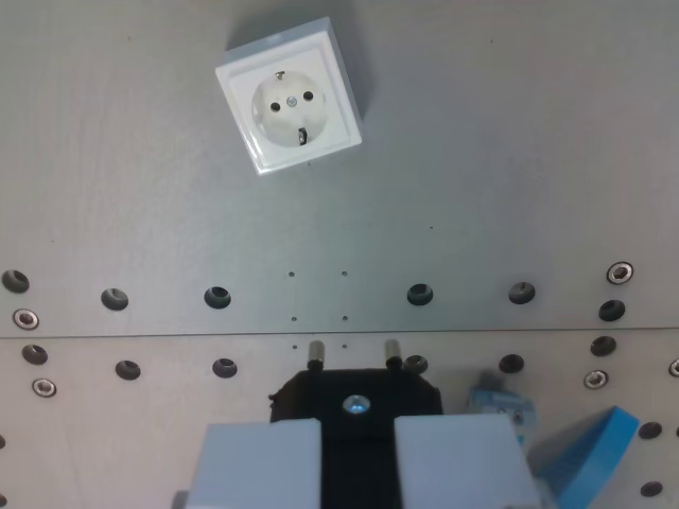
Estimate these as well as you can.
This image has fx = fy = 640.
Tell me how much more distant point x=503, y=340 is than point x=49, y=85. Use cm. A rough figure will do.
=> 9
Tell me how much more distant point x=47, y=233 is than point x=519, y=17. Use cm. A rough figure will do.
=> 6
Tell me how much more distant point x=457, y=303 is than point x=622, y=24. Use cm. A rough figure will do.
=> 8
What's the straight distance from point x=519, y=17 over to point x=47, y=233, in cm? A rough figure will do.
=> 32
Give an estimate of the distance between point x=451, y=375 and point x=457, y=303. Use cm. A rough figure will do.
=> 6
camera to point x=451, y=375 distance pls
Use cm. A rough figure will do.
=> 48
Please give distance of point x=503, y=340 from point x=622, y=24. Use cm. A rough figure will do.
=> 22
